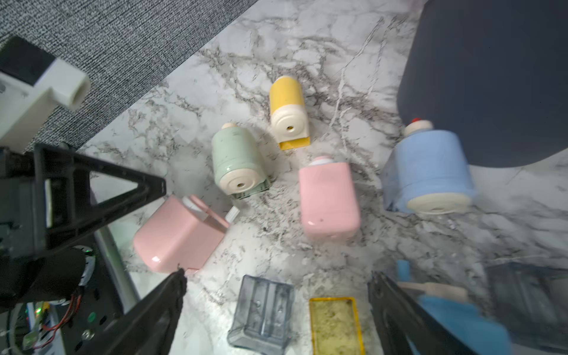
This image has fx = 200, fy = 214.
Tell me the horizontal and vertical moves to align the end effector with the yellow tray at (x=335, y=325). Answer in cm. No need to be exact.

6 right; 14 down

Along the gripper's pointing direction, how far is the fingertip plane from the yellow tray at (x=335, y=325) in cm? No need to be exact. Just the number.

6

